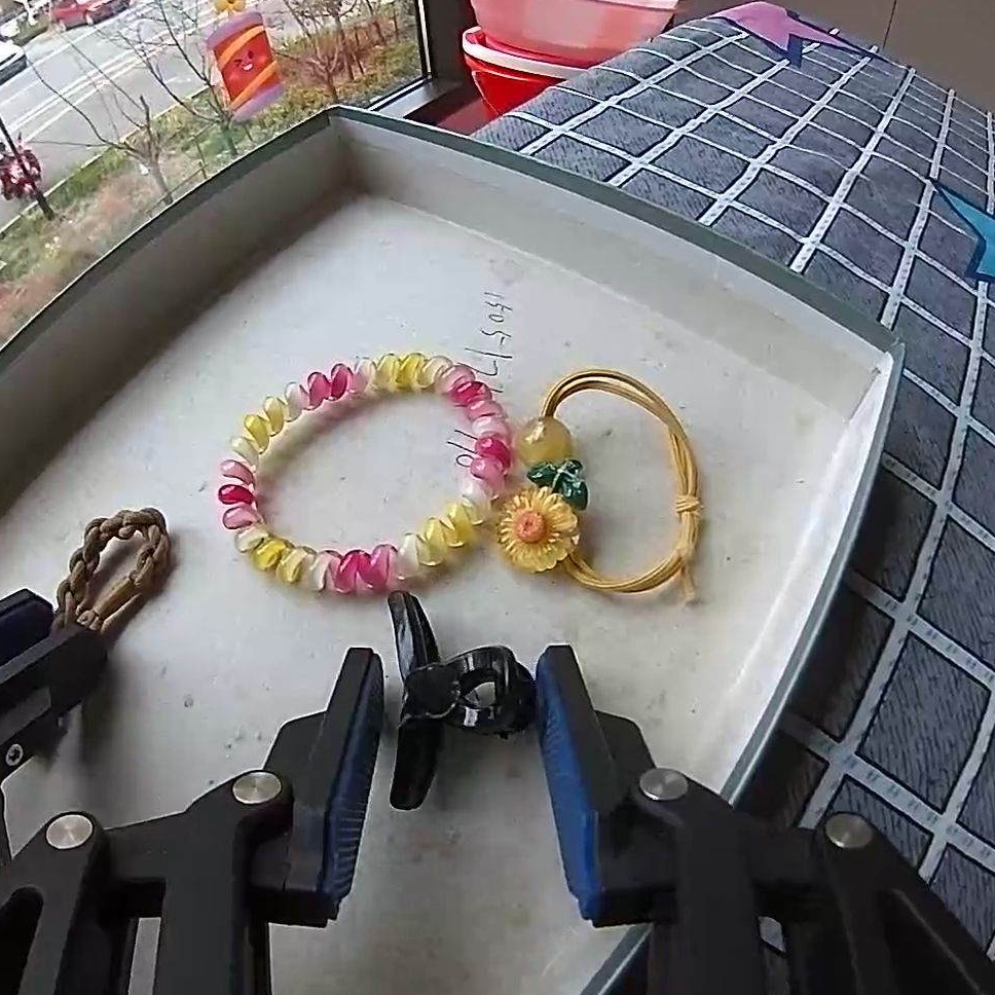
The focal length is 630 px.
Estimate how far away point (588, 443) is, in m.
0.157
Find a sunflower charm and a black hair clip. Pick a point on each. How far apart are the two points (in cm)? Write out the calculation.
Sunflower charm: pixel (537, 528), depth ≈ 13.6 cm
Black hair clip: pixel (474, 691), depth ≈ 11.2 cm
Gap across the image ≈ 3.2 cm
Depth gap = 13.6 − 11.2 = 2.4 cm
Straight-line distance = √(gap across the image² + depth gap²) = √(3.2² + 2.4²) = 4.0 cm
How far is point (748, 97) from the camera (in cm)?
26.8
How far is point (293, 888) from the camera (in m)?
0.064
